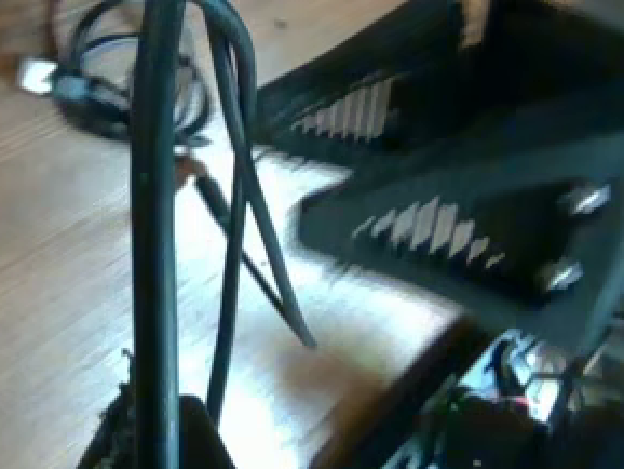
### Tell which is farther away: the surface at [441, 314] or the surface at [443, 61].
the surface at [441, 314]

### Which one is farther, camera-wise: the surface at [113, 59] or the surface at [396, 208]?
the surface at [113, 59]

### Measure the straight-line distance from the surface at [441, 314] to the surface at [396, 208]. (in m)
0.408 m

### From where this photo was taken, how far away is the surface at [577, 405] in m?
0.511 m

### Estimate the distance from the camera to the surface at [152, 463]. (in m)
0.071 m

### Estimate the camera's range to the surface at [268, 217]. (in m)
0.401 m

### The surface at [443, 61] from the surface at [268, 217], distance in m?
0.193 m

